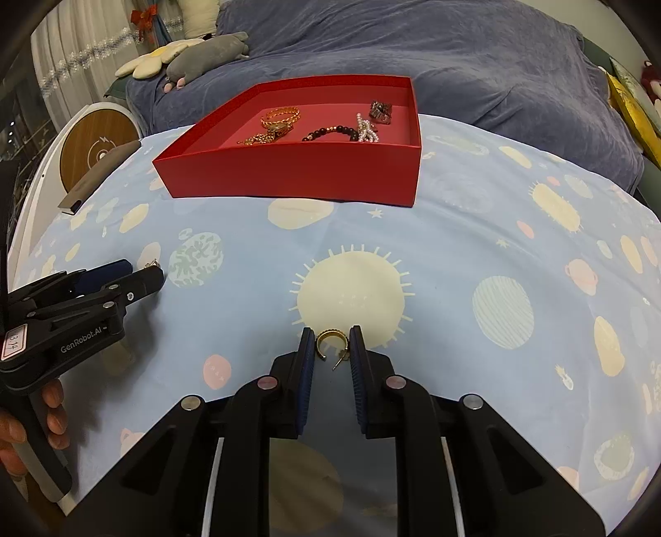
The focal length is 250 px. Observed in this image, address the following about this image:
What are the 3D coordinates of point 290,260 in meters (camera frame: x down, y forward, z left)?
(-0.005, 0.161, 0.026)

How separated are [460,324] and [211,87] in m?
1.050

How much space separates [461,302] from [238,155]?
182mm

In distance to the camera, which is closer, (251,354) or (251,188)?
(251,354)

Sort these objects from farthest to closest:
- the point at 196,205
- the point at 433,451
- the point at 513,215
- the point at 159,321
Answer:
the point at 196,205 > the point at 513,215 > the point at 159,321 > the point at 433,451

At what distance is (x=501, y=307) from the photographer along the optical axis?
12.6cm

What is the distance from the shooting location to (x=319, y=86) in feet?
1.009

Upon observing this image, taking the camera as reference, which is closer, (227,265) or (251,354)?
(251,354)

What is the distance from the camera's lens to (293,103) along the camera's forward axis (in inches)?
13.32

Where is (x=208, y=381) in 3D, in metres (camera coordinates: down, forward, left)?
(0.062, 0.118, 0.067)

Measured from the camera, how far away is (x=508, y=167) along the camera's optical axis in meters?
0.208

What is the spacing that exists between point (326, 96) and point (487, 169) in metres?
0.255

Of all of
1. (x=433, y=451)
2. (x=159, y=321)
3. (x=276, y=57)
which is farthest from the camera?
(x=276, y=57)

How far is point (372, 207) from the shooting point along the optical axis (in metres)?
0.181

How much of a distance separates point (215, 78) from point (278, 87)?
0.692m

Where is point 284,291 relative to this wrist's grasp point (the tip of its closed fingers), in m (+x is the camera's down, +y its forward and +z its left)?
(-0.023, 0.019, 0.028)

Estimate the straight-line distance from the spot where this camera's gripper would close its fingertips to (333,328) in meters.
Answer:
0.005

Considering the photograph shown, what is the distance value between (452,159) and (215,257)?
22.9 cm

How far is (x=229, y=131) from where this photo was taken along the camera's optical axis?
0.954ft

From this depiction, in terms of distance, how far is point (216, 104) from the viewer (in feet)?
2.391

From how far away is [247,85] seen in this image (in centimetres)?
67.2

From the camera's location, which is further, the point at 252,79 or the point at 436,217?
the point at 252,79

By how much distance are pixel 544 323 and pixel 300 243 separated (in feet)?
0.560

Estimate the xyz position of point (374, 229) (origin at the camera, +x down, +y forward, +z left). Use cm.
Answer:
(-2.6, 16.8, -3.0)

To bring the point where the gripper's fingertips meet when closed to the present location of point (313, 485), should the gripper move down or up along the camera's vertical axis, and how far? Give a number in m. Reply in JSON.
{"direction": "down", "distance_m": 0.062}

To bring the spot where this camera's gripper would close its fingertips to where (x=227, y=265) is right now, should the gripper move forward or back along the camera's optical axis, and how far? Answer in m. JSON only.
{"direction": "forward", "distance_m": 0.035}

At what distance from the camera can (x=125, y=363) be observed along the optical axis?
12.3 centimetres
